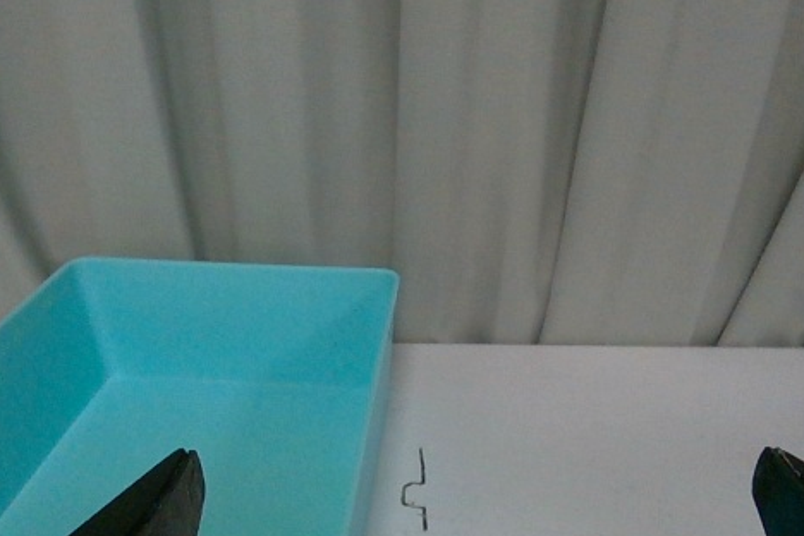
How far ahead, along the approach direction, is the small dark squiggle near (x=423, y=512) from the gripper fingers?
around 0.232 meters
Would the jaws have to travel up or down in the wrist-cam image to be aimed directly at the small dark squiggle near (x=423, y=512)?
down
